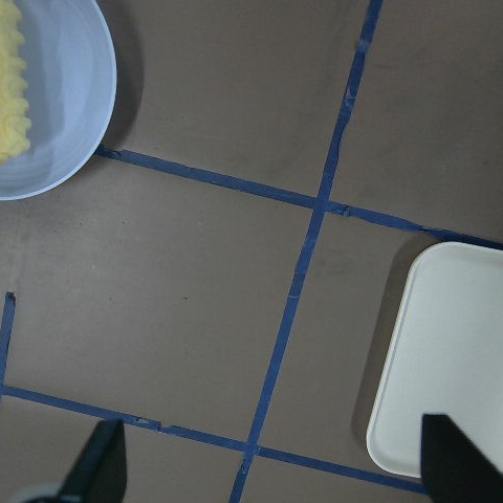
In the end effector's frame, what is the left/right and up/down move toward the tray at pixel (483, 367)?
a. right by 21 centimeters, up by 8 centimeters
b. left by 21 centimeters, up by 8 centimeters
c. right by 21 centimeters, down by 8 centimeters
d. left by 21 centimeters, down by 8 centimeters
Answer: c.
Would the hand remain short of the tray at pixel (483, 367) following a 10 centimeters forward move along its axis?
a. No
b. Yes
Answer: b.
